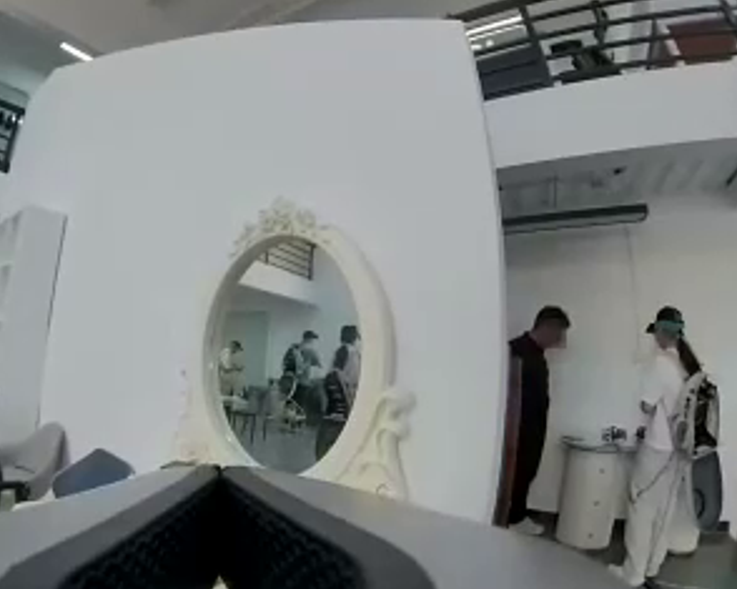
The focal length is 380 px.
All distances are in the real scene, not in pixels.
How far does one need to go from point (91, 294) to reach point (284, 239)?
3.386 ft

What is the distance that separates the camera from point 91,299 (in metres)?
1.301

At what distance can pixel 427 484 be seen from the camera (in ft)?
2.384

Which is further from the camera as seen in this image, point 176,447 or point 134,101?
point 134,101

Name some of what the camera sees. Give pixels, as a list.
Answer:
- mirror (297, 359)

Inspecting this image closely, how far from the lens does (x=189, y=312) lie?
1032 millimetres

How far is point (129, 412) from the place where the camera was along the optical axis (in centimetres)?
108.6

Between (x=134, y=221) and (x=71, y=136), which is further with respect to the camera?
(x=71, y=136)

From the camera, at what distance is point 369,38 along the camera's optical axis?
949 mm

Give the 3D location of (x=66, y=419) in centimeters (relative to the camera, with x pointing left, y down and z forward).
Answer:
(127.0, 58.8, 125.6)

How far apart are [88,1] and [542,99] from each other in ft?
17.168

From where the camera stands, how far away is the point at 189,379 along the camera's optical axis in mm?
953

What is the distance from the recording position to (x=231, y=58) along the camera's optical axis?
1.166 m

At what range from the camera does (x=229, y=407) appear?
949 millimetres

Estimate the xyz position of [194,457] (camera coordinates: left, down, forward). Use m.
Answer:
(0.444, 0.455, 0.907)

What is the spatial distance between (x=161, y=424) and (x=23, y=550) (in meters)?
1.165

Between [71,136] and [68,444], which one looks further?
[71,136]

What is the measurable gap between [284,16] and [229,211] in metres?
5.117
